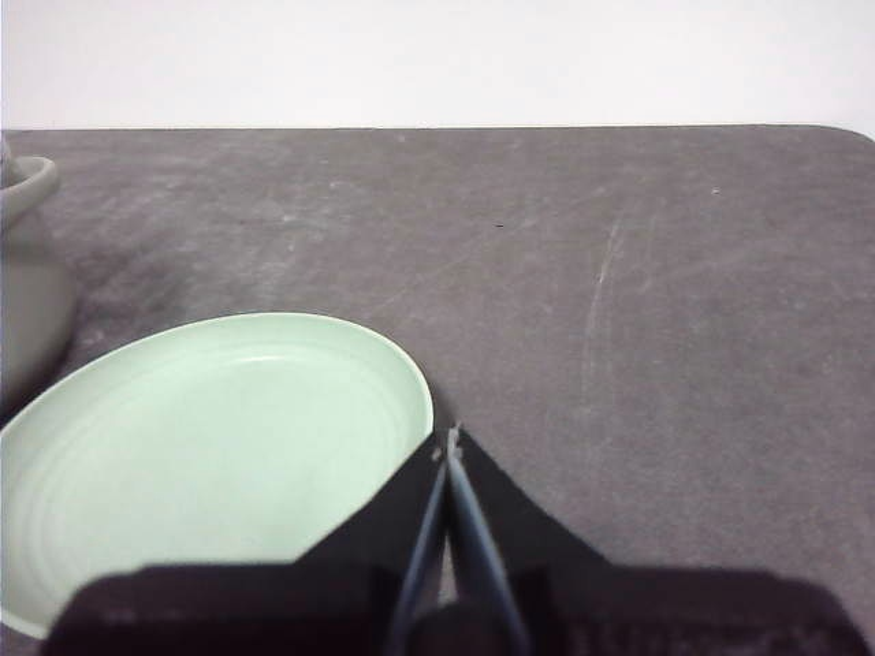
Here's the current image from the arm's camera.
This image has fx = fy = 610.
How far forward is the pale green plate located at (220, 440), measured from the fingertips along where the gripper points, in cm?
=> approximately 15.0 cm
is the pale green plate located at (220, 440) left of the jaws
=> yes
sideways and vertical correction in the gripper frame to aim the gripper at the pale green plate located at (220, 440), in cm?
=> left: 11.2 cm / down: 9.1 cm
